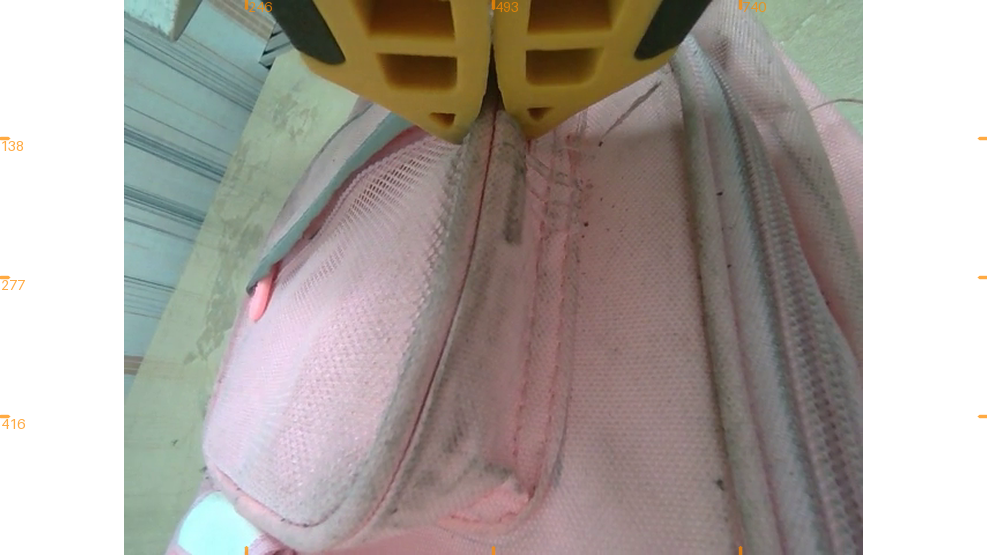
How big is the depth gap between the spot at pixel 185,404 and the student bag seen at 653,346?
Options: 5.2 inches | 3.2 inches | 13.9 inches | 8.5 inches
13.9 inches
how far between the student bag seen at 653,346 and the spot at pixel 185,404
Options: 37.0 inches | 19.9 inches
19.9 inches
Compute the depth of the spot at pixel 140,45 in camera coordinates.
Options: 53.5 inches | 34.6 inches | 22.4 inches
22.4 inches
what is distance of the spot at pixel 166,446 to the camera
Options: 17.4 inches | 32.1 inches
17.4 inches
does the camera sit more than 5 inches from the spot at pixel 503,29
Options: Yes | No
No
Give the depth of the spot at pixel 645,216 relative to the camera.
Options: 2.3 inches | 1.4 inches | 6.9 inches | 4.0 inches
4.0 inches
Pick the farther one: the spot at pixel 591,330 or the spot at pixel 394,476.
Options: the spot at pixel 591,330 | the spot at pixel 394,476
the spot at pixel 591,330
